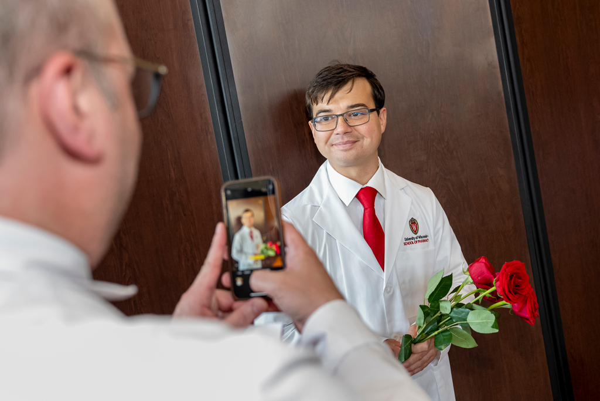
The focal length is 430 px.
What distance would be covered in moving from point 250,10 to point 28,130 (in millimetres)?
1375

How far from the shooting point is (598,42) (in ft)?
6.75

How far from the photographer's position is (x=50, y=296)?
0.36 m

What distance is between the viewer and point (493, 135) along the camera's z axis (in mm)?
1900

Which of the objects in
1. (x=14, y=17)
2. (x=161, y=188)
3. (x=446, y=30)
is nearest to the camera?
(x=14, y=17)

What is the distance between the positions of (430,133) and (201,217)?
1018 mm

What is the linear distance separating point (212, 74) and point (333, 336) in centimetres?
128

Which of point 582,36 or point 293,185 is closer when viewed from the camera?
point 293,185

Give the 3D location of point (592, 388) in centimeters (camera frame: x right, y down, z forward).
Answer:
(142, 92, 207)

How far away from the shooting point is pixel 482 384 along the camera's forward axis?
189 cm

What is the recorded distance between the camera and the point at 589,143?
207 cm

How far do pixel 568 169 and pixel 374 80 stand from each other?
1.14 meters

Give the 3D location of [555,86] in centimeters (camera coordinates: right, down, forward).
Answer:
(120, -53, 200)

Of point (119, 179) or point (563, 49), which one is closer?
point (119, 179)

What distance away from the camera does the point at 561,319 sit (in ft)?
6.63

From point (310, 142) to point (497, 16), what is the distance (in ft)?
3.38

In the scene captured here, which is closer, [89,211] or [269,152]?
[89,211]

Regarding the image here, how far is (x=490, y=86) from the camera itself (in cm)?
189

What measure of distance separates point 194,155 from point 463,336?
1061mm

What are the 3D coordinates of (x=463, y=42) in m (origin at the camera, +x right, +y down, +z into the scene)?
(0.71, -0.68, 1.84)

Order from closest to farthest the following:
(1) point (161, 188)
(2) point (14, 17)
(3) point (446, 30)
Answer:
1. (2) point (14, 17)
2. (1) point (161, 188)
3. (3) point (446, 30)

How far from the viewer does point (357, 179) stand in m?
1.56

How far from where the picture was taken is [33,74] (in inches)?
15.8
